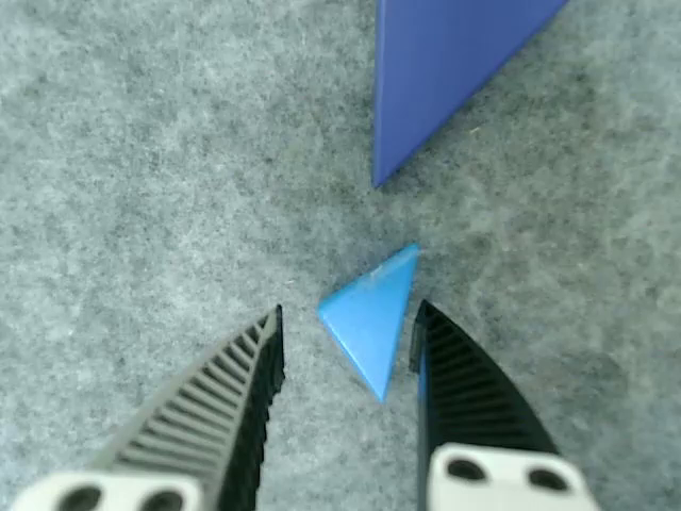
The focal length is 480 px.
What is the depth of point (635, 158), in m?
0.136
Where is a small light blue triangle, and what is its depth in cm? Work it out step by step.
Pixel: (372, 320)
Endpoints: (321, 303), (402, 323)
Size in the image = sqrt((402 - 321)^2 + (323 - 303)^2) = 83 px
Physical size ≈ 2.4 cm
Depth = focal length * physical size / size in the image = 480 * 2.4 / 83 = 13.9 cm
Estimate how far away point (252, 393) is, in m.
0.092
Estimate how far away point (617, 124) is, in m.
0.134
